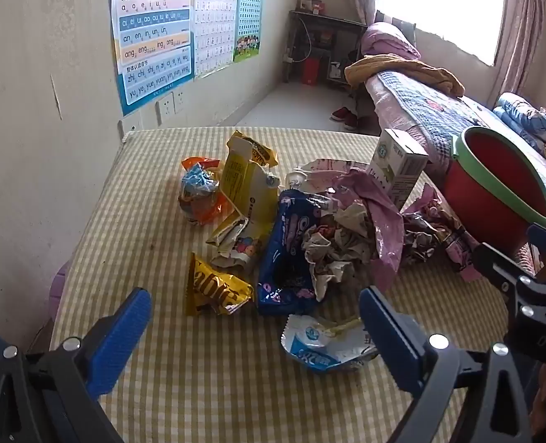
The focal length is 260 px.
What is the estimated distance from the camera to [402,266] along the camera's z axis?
0.869ft

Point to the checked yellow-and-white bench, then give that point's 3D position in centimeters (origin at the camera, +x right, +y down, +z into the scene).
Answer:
(216,413), at (-3.9, 14.5, 14.8)

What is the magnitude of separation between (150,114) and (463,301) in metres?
0.883

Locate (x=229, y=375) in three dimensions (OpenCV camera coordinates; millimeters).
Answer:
(-32, 121, 172)

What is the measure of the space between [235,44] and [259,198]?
3.946 feet

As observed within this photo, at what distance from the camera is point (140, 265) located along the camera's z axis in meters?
0.228

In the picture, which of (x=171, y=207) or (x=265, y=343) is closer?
(x=265, y=343)

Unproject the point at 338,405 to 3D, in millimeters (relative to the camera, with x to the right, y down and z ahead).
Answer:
(55, 147, 161)

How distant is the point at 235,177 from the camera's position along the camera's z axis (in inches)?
9.55

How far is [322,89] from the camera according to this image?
6.975ft

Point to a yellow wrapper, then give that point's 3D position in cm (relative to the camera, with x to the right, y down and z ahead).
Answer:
(216, 289), at (-4.1, 5.1, 18.3)

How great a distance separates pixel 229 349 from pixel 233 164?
168 millimetres

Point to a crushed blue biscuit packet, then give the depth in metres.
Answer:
[283, 247], 0.226 metres

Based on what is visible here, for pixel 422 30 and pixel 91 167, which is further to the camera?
pixel 422 30

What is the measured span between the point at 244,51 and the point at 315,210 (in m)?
1.337

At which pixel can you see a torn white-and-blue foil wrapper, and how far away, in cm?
(320, 345), 16.9 cm

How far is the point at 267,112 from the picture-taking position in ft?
5.200

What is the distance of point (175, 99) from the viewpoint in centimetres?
79.4

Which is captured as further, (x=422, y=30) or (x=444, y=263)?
(x=422, y=30)

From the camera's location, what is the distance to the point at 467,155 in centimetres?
30.0

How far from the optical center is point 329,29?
1926mm
